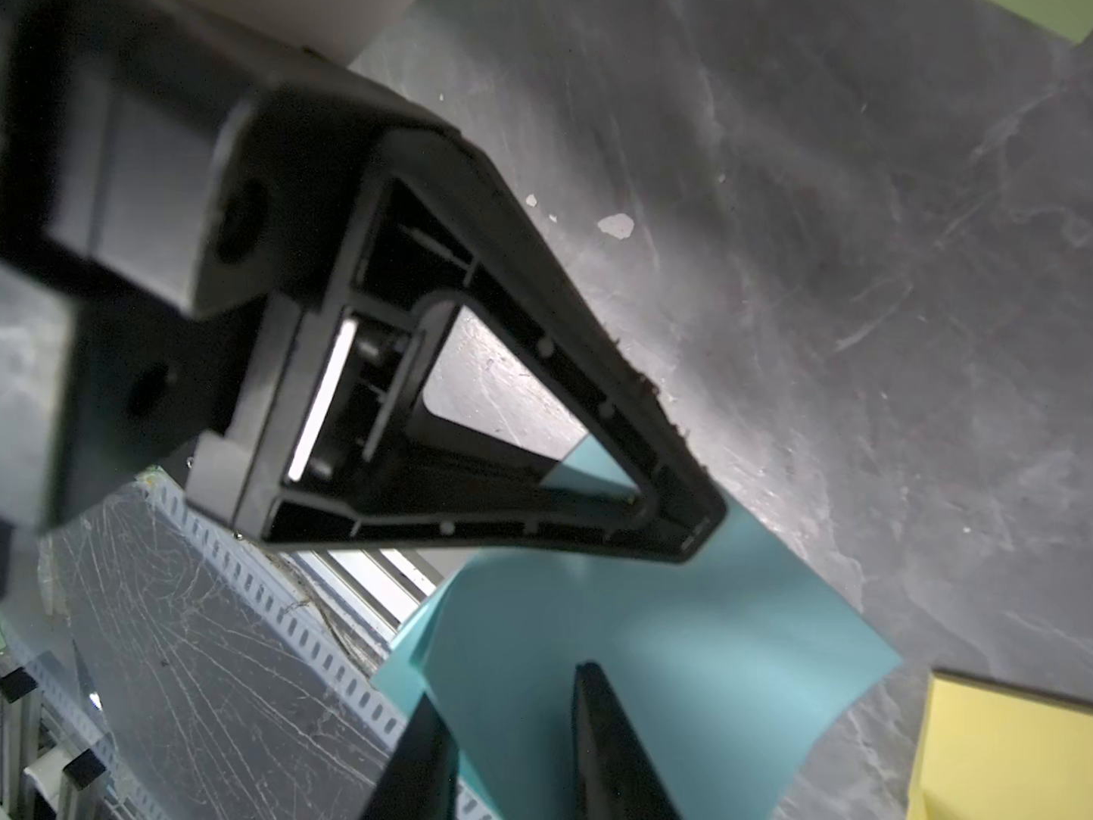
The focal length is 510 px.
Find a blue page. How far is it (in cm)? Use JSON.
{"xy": [733, 649], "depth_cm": 10.2}
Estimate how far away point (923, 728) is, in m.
0.192
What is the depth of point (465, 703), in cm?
8.2
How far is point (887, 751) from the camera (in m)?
0.201
